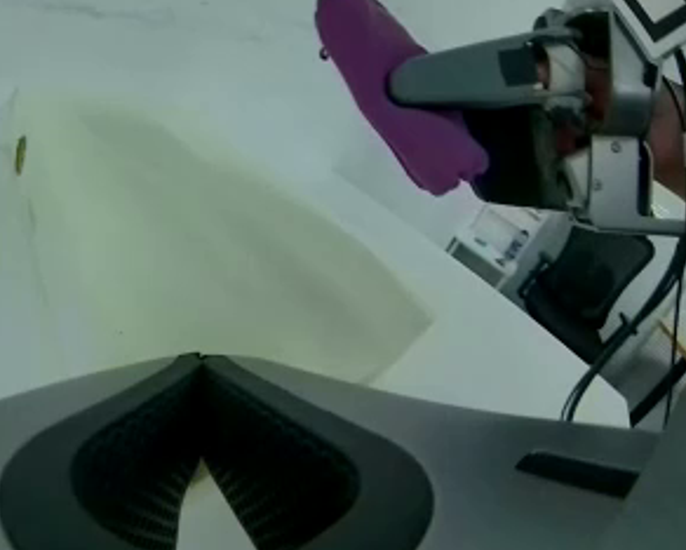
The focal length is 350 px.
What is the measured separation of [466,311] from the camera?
0.48 m

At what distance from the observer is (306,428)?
80mm

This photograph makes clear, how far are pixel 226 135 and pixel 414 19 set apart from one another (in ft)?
1.43

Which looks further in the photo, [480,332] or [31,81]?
[480,332]

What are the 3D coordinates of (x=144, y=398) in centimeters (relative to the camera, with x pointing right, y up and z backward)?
(-4.6, -3.3, -7.9)

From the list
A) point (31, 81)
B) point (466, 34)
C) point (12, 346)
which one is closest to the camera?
point (12, 346)

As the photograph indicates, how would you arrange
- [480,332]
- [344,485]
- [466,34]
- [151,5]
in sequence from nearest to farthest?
[344,485] → [151,5] → [480,332] → [466,34]

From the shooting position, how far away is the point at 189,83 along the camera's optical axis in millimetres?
325

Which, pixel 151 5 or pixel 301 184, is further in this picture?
pixel 301 184

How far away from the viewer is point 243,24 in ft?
1.07

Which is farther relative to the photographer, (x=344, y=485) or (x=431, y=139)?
(x=431, y=139)

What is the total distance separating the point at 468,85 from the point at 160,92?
0.985ft

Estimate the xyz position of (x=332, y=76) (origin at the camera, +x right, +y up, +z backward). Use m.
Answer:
(0.000, 0.300, -0.504)

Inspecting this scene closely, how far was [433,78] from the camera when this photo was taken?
185 mm

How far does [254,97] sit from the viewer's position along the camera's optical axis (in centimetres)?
41.3

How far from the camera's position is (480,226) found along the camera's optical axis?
2648 mm

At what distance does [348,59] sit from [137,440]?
212 mm

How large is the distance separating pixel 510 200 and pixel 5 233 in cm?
34.8

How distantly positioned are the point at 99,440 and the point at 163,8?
1.182 ft

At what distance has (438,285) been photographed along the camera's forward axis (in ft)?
1.62

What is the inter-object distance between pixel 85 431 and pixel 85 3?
330 millimetres

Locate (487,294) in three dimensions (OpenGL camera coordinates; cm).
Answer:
(21.6, -3.3, -56.6)

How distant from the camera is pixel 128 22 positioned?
8.96 inches
